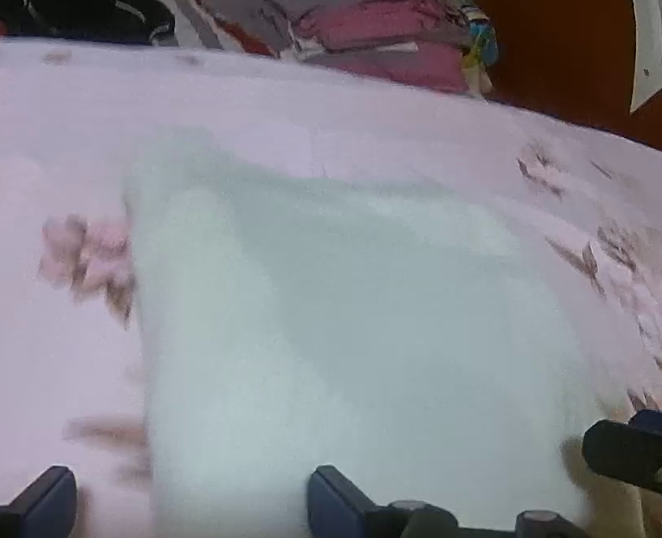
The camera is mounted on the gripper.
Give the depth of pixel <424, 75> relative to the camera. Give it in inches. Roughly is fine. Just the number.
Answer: 52
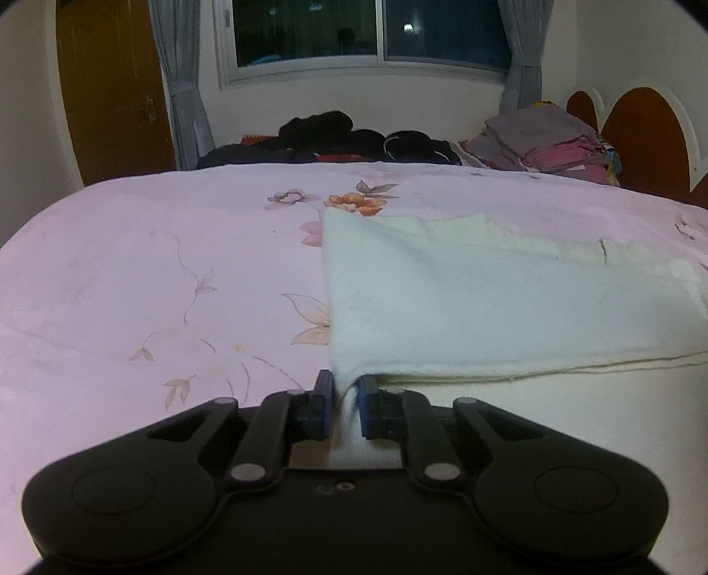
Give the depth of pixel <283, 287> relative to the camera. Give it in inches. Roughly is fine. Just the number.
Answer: 8
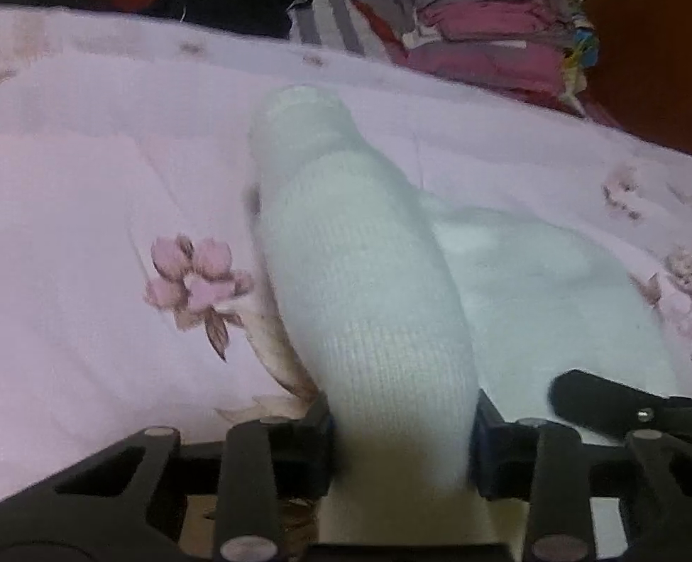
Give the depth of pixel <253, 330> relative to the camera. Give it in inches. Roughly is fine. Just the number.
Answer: 9
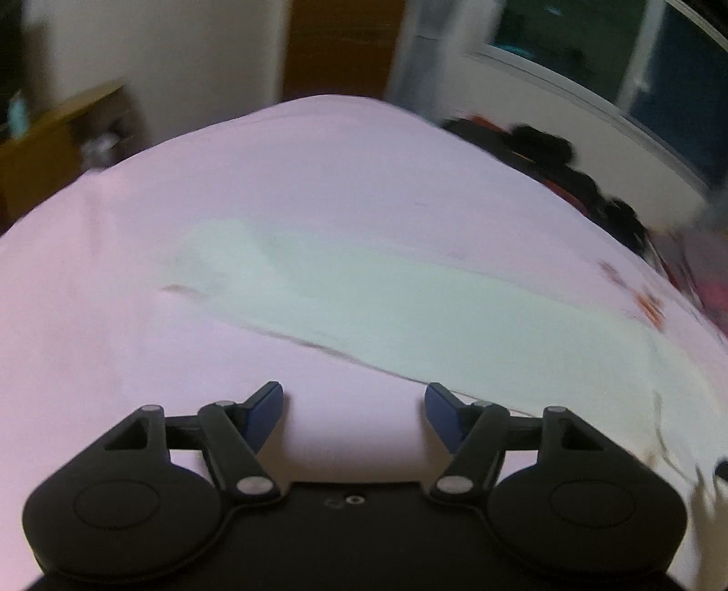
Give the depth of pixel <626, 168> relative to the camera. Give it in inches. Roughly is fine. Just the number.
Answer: 49
